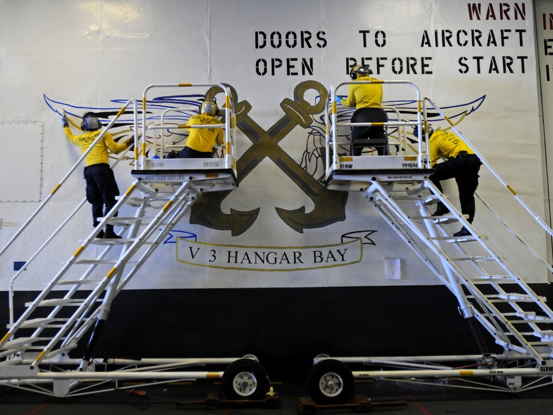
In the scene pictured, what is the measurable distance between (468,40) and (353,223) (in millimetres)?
3783

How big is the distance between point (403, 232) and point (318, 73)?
301cm

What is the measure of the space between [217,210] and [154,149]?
143cm

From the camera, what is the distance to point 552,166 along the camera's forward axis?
775 centimetres

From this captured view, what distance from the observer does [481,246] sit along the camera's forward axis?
746 cm

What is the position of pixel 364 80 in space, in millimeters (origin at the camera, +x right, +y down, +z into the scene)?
(1245, -1790, 6435)

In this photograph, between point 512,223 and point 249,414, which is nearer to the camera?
point 249,414

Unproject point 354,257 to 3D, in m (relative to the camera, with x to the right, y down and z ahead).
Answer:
(1.27, 0.82, 7.43)

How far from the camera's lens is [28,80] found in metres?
7.74

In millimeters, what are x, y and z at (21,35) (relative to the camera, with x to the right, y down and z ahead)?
(-4304, -2907, 7810)

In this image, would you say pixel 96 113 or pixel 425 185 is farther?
pixel 96 113

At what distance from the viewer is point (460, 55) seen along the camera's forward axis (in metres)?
7.80

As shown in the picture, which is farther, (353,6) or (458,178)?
(353,6)

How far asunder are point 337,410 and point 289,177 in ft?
11.8

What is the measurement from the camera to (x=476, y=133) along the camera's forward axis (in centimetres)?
769

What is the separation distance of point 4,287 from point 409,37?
7894 millimetres

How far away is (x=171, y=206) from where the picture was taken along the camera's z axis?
625cm

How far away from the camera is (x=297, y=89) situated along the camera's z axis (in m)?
7.72

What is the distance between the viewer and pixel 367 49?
7.81 m

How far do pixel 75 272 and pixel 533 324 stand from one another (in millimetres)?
6941

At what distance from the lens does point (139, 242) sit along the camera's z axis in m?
6.08
